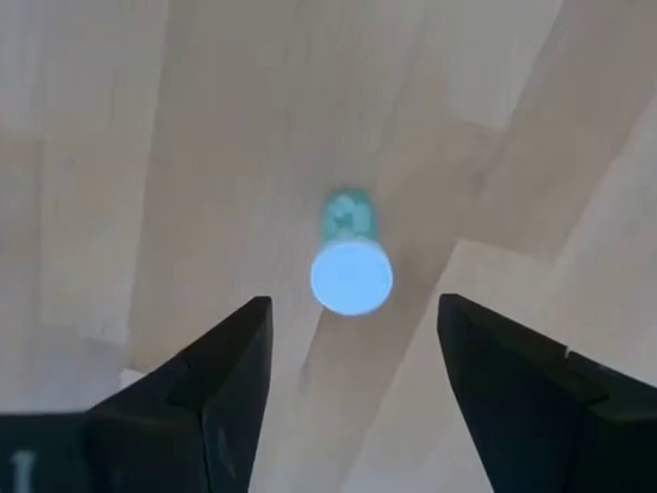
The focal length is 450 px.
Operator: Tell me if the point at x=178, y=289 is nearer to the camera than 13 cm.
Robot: nope
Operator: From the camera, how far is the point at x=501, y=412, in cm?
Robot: 7.8 cm
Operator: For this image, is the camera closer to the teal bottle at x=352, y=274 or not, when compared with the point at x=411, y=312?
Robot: yep
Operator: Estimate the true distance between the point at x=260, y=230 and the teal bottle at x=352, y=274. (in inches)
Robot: 3.0 in
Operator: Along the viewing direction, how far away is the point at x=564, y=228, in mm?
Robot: 201 mm
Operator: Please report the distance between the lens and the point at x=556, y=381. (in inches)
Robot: 2.6 in
